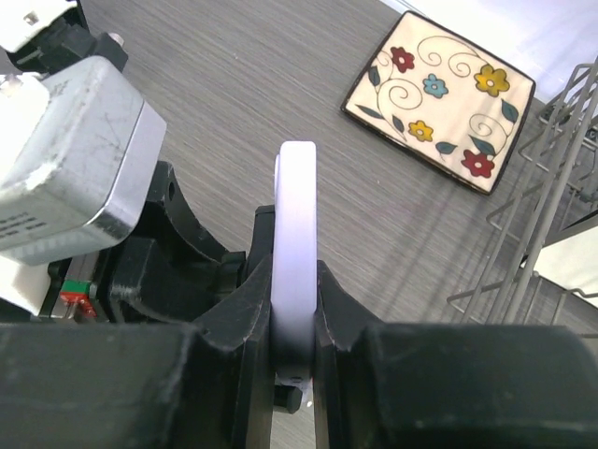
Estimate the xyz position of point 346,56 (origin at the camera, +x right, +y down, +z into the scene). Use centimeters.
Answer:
(6.2, -22.6, 49.2)

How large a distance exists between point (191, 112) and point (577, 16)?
1.628 feet

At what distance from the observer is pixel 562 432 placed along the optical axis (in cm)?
2.8

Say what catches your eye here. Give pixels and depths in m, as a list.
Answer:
- lilac phone (295, 234): 0.105 m

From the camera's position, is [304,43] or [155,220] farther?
[304,43]

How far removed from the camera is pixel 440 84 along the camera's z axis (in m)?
0.486

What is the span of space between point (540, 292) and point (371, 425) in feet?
1.539

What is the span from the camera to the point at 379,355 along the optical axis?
3.3cm

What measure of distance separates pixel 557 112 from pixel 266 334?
1.809ft

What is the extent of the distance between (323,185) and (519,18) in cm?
36.7

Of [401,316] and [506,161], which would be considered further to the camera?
[506,161]

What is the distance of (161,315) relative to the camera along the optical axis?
137 mm

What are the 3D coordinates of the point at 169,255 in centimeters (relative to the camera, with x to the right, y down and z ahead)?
(-6.0, 1.4, 16.6)

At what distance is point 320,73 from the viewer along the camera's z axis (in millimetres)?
476

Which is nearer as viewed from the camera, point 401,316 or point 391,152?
point 401,316

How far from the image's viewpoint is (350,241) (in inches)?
15.93

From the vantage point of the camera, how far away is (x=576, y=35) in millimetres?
477

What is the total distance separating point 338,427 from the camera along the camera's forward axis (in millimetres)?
60
